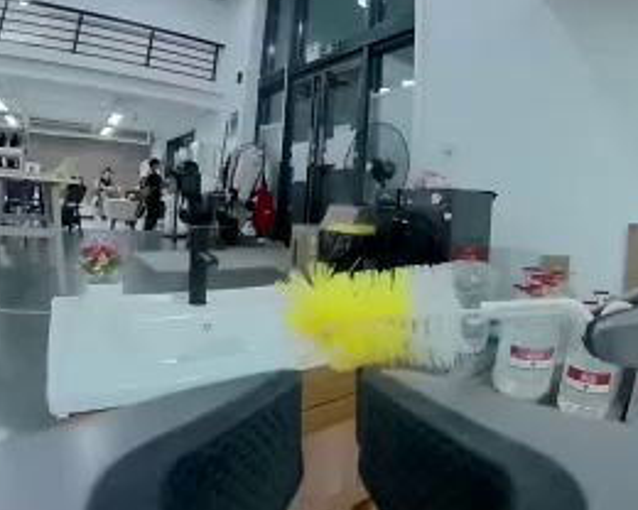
Which is nearest the camera out of the spot at pixel 565,192 and the spot at pixel 138,253?

The closer one is the spot at pixel 565,192.

Can you tell how far the spot at pixel 484,290 is from the camera?

Approximately 1.8 meters.

Estimate depth: the spot at pixel 523,197.

It's about 2.3 meters away.

Could you figure out which of the spot at pixel 330,202 and the spot at pixel 516,45 is farther away?

The spot at pixel 330,202.

What's the depth to the spot at pixel 479,77?

Roughly 2.5 meters from the viewpoint.

Between the spot at pixel 479,77 and the spot at pixel 330,202, how far is it?

Estimated: 2.3 meters.

